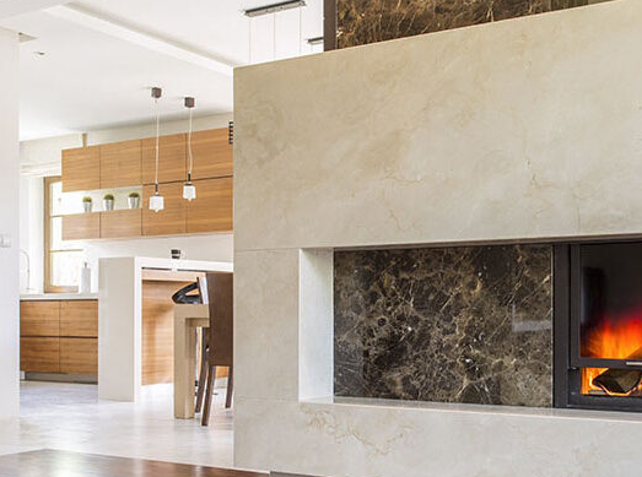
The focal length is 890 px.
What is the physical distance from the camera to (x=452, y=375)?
3101 mm

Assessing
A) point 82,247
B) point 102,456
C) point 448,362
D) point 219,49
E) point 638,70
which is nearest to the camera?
point 638,70

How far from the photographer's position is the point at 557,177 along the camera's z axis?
2749 mm

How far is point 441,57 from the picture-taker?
3.00 metres

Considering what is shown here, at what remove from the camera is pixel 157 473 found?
12.2 feet

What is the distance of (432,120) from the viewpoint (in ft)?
9.87

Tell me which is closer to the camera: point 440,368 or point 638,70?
point 638,70

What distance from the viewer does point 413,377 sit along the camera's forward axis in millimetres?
3197

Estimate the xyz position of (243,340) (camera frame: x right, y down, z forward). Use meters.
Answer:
(-0.29, 0.39, 3.38)

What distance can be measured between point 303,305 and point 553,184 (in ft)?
3.35

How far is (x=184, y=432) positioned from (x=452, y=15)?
2.83 metres

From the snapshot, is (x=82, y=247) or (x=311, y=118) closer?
(x=311, y=118)

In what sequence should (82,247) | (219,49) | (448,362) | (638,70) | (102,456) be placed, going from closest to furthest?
1. (638,70)
2. (448,362)
3. (102,456)
4. (219,49)
5. (82,247)

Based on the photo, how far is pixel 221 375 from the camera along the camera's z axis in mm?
7263

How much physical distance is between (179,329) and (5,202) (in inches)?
57.8

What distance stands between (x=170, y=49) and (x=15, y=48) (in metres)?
1.02

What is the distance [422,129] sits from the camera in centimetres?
303

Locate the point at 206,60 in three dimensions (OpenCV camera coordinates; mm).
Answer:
(-846, -1322, 6647)

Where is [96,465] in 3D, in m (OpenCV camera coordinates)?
(-0.98, 0.99, 3.92)

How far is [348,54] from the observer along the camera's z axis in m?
3.20

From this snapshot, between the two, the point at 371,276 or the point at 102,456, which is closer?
the point at 371,276

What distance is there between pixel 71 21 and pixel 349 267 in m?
3.27

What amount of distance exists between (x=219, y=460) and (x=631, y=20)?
2.58 metres
